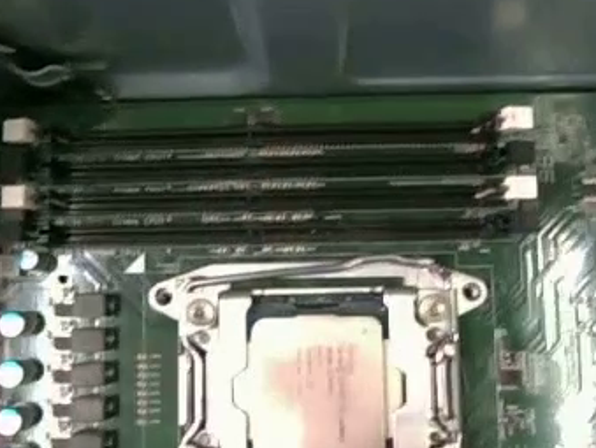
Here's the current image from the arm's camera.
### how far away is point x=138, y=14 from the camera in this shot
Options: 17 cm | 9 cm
17 cm

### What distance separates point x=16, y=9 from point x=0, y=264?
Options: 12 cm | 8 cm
8 cm

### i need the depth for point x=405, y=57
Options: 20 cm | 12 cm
20 cm

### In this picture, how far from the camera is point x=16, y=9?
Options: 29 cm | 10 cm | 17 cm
17 cm

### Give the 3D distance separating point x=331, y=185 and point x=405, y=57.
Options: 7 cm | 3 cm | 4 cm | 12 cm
4 cm

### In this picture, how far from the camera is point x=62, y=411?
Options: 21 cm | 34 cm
21 cm

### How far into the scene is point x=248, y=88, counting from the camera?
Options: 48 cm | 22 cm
22 cm

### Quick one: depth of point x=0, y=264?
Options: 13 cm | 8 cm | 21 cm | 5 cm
21 cm

